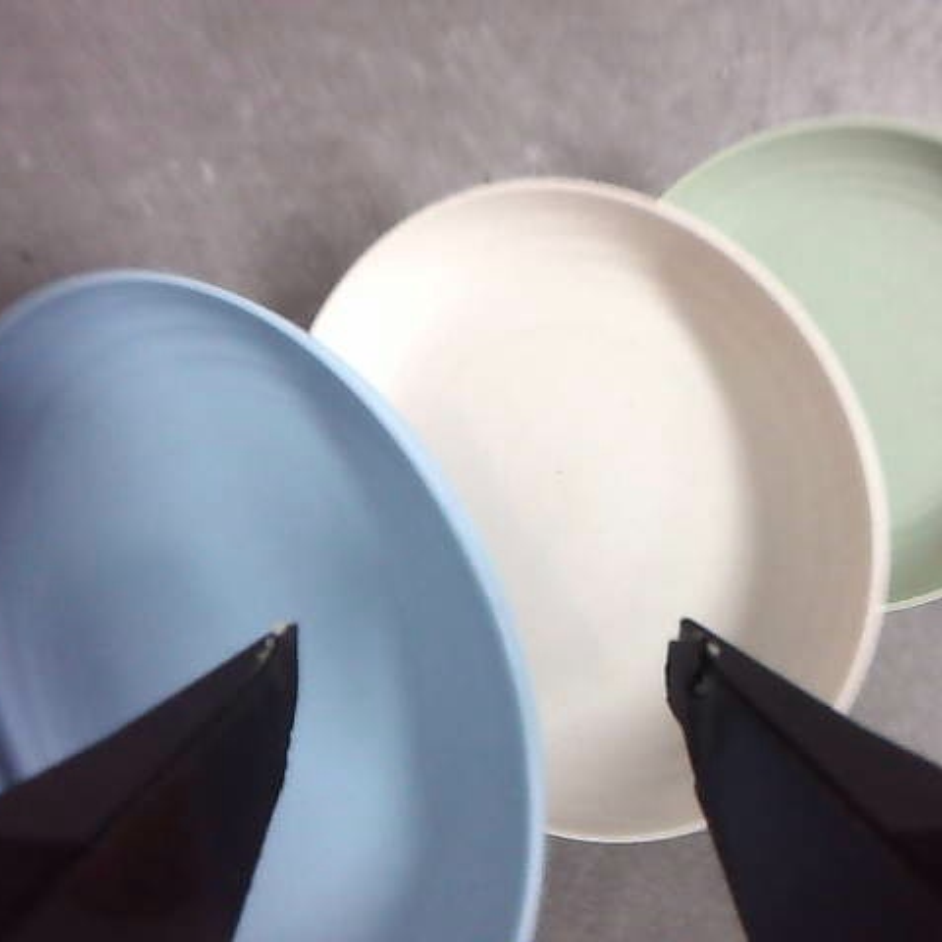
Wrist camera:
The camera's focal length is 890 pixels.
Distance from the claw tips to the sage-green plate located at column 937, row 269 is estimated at three hundred ten millimetres.
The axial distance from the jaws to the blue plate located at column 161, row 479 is one hundred two millimetres.
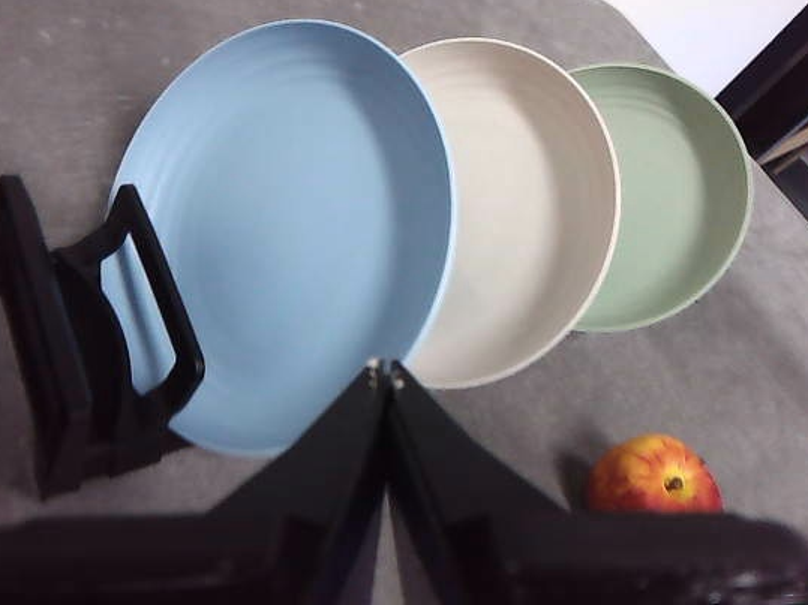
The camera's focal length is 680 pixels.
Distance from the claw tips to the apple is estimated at three hundred twenty-five millimetres.
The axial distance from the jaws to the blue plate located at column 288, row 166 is two hundred twenty-two millimetres.
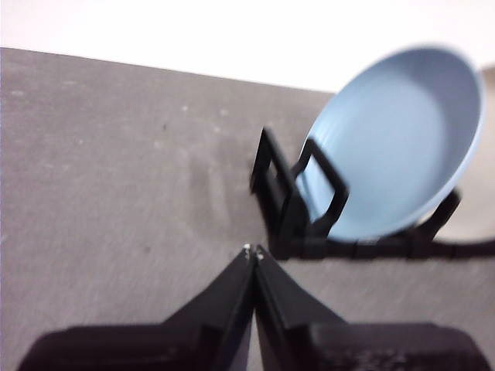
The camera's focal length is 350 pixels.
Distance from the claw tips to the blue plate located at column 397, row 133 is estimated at two hundred seventy-nine millimetres.
